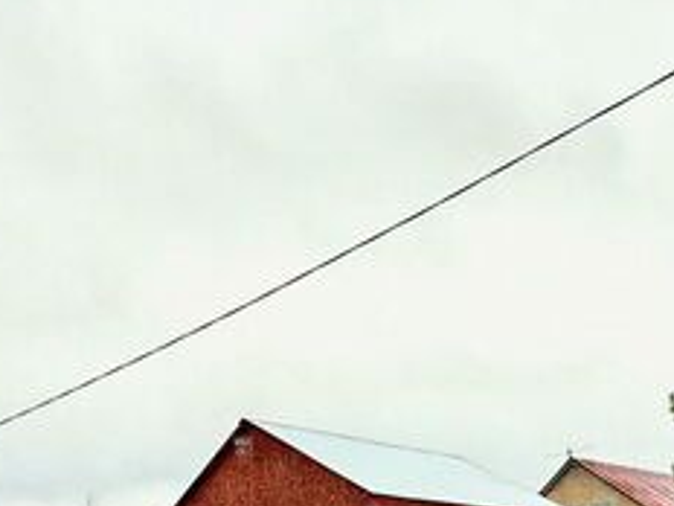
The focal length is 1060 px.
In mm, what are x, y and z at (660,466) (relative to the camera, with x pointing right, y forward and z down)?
(13377, 42634, 8823)

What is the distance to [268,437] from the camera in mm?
17122

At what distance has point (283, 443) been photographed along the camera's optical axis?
16734mm

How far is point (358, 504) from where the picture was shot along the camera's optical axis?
15240 millimetres

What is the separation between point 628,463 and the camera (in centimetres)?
3988

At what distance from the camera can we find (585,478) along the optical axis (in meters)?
35.8

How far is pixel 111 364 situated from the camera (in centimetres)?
1296

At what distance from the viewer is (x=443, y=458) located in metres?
20.8

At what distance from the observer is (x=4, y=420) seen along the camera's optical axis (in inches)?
592

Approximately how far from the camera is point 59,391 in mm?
13966
